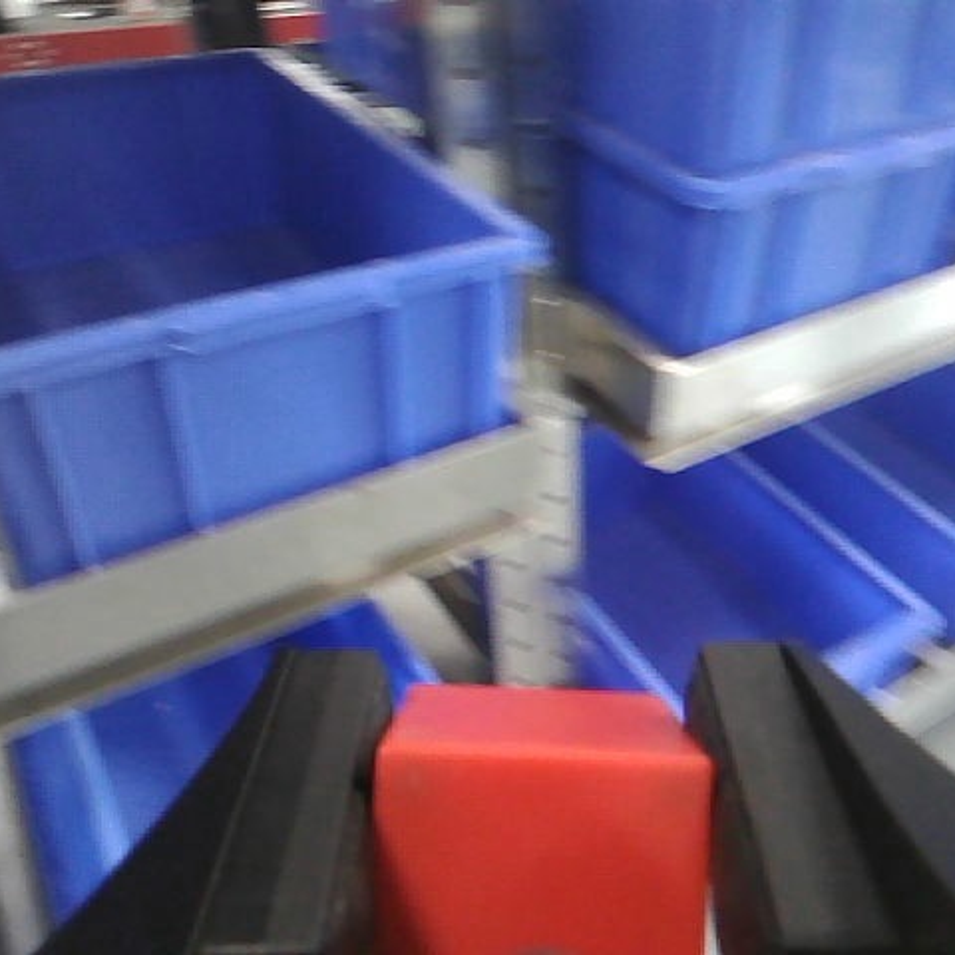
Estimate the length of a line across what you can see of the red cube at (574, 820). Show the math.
Actual span ~ 3.3 cm
Opposite edges: (375, 820), (709, 820)
Span in pixels = 709 - 375 = 334 px
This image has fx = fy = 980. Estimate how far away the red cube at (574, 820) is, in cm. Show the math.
Distance = focal length * actual span / span in pixels = 980 * 3.3 / 334 = 9.7 cm
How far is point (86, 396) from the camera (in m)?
0.56
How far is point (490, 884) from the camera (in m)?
0.10
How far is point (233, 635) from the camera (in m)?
0.67
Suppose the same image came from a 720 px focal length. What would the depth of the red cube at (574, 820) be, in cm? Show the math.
Distance = focal length * actual span / span in pixels = 720 * 3.3 / 334 = 7.1 cm
